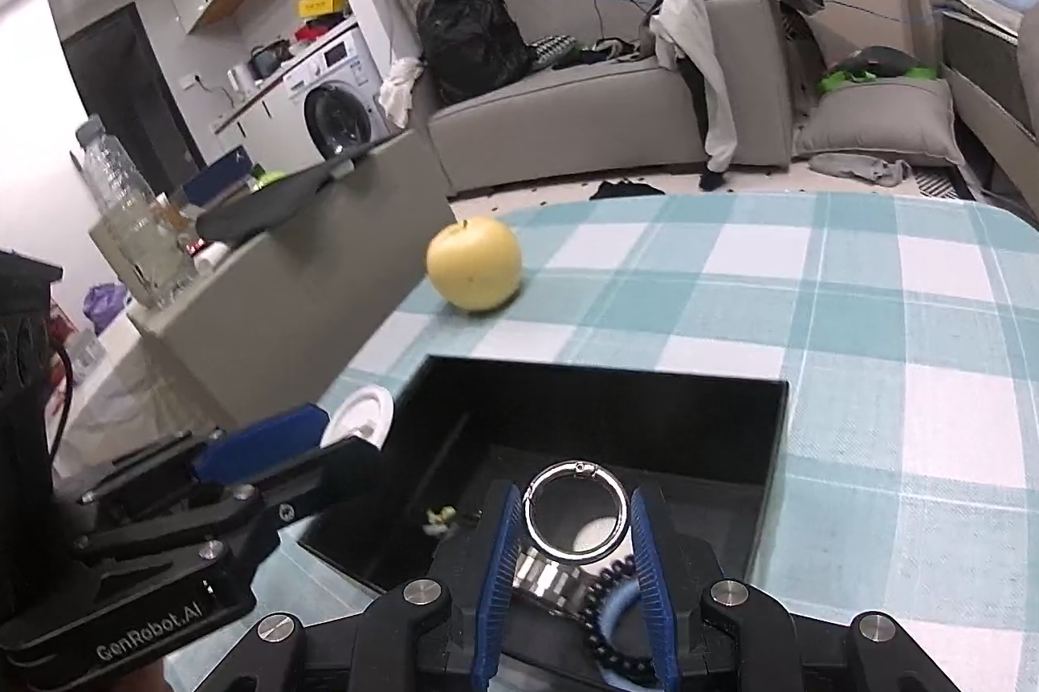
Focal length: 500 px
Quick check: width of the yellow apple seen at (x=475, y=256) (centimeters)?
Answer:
7.3
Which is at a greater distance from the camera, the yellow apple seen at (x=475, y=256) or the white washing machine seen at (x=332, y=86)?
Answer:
white washing machine
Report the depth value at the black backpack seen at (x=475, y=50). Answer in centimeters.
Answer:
132.2
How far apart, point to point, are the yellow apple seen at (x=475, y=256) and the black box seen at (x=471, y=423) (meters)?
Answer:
0.144
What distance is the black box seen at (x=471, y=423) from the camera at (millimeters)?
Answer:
266
